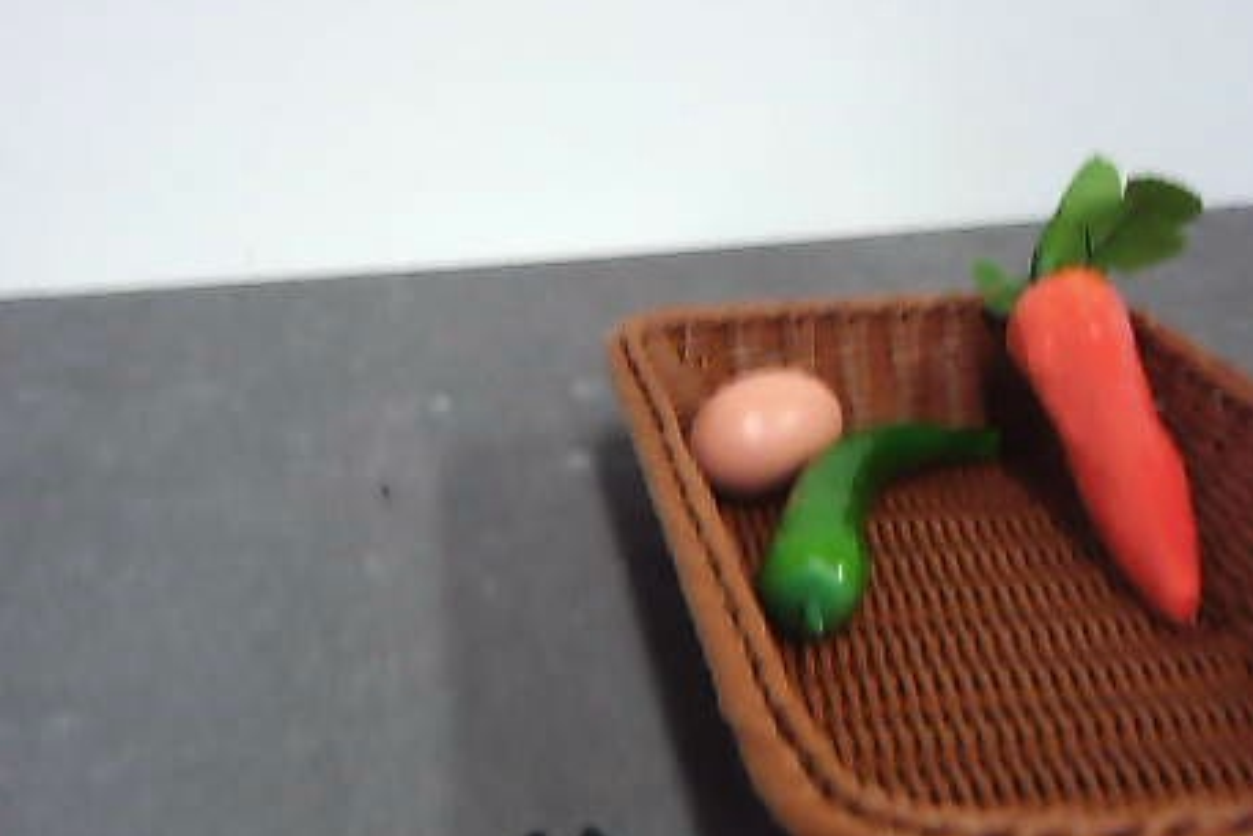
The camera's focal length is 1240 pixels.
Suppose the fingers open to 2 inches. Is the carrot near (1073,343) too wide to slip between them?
No.
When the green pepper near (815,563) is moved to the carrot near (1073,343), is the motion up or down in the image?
up
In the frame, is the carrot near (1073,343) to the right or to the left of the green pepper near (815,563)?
right
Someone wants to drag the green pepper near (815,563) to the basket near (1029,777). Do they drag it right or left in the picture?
right
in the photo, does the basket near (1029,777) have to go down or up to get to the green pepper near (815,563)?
up
